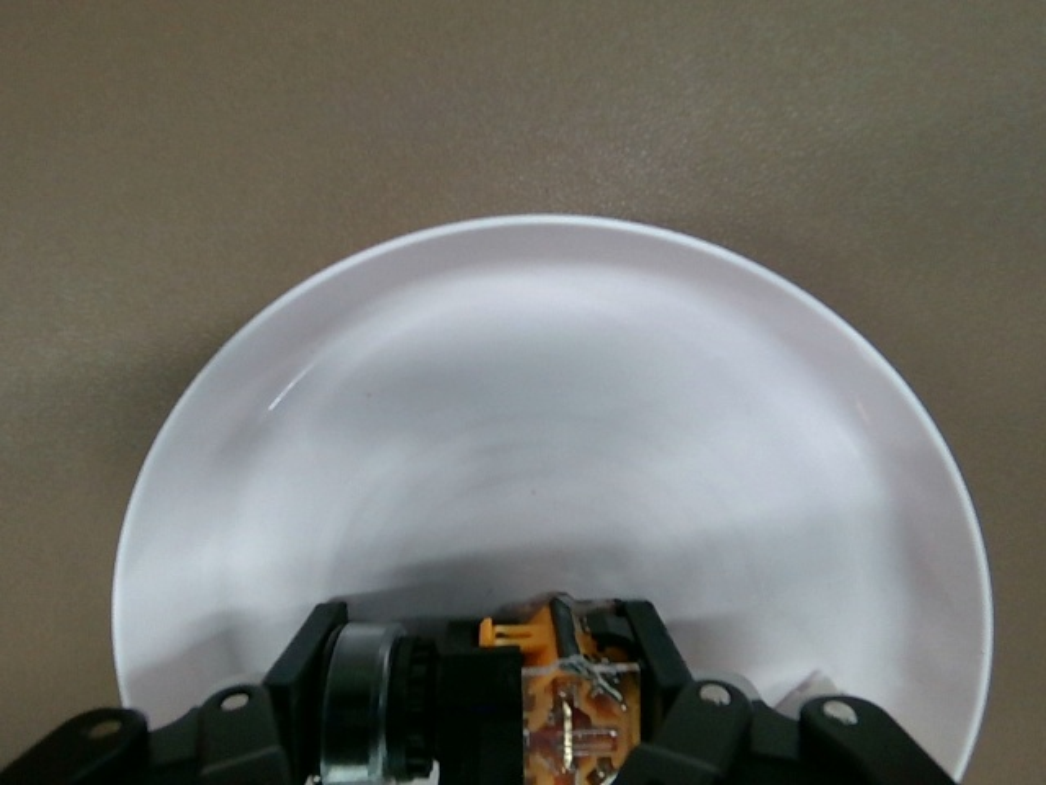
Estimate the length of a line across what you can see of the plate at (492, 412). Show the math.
Actual span ≈ 16.9 cm
Edges: (148, 455), (972, 509)
Span in the image = sqrt((972 - 148)^2 + (509 - 455)^2) = 826 px
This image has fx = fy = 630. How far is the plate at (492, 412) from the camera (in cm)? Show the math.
Depth = focal length * actual span / span in the image = 630 * 16.9 / 826 = 12.9 cm
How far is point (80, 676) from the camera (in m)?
0.155
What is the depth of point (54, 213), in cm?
13.7
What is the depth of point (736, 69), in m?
0.130
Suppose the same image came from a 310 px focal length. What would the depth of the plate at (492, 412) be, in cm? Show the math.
Depth = focal length * actual span / span in the image = 310 * 16.9 / 826 = 6.3 cm
